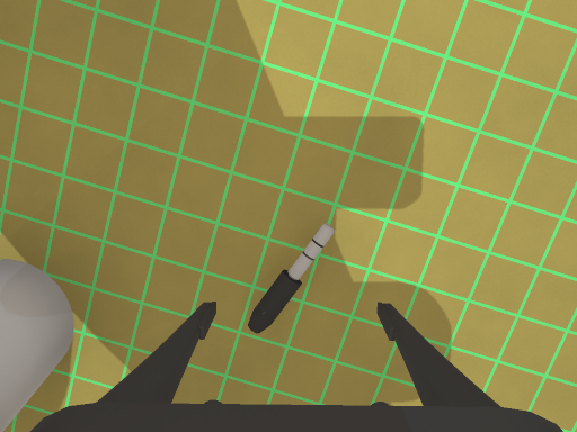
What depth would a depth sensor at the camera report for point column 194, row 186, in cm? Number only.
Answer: 18.1
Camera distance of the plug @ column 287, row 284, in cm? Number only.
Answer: 17.6
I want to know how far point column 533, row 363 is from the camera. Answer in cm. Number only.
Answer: 19.1
